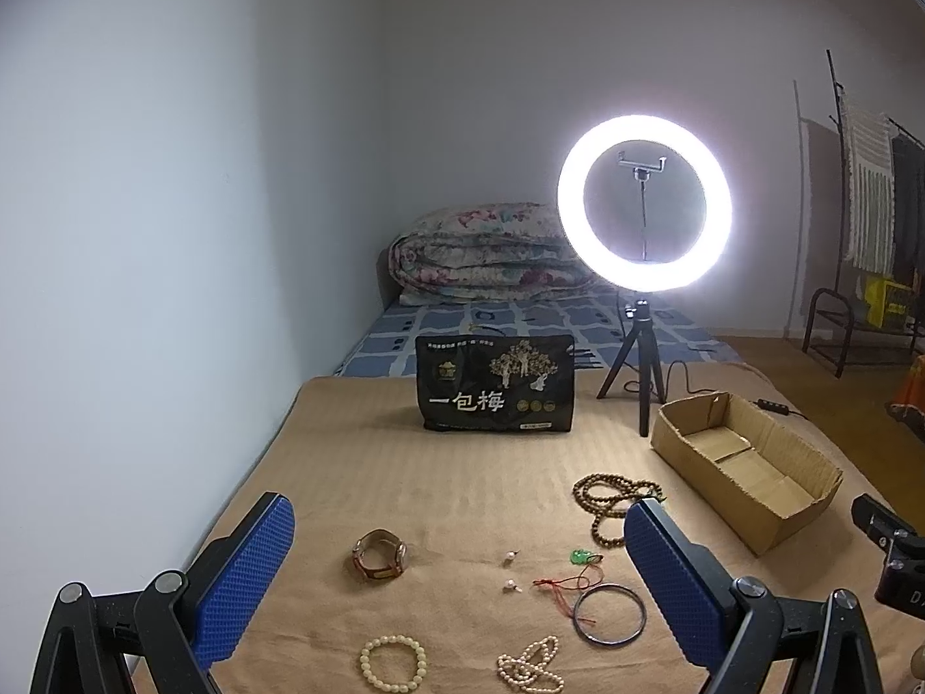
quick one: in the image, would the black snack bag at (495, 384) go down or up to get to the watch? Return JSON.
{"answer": "down"}
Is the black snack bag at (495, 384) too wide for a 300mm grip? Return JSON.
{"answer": false}
